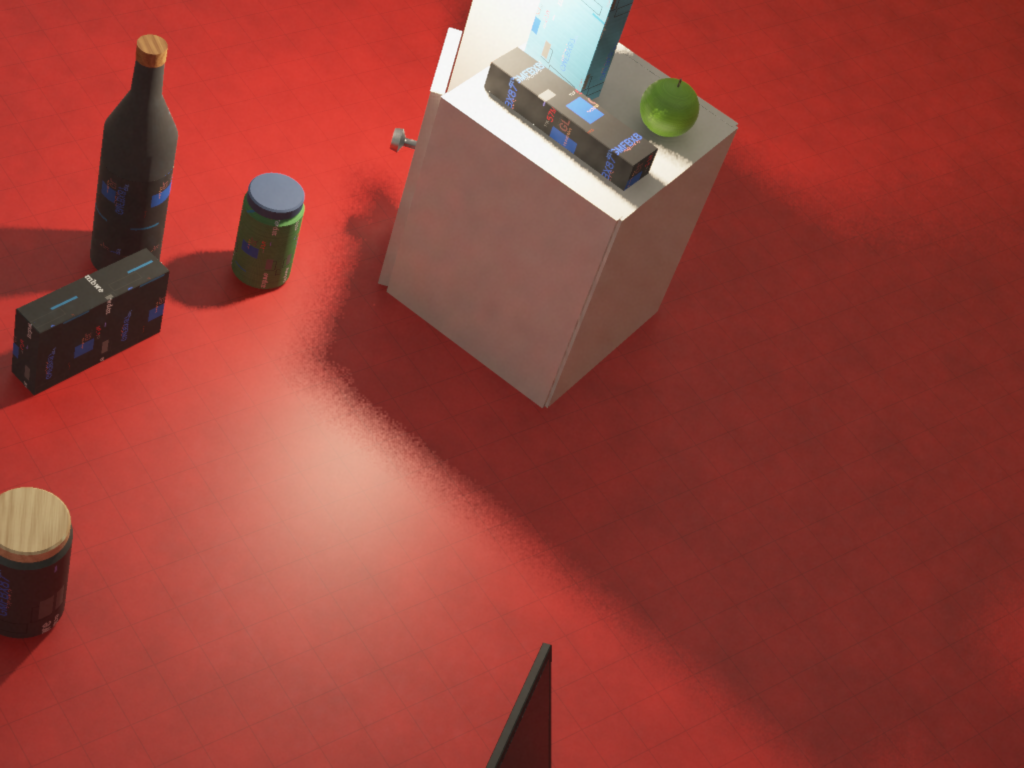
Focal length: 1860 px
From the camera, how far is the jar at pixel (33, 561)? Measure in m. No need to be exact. Approximately 1.6 m.
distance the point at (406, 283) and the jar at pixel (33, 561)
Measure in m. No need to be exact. Approximately 0.6 m.
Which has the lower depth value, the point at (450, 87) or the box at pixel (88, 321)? The box at pixel (88, 321).
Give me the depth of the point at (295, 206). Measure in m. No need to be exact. Approximately 2.0 m.
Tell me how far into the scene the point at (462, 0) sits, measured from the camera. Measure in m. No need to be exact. Approximately 2.5 m.
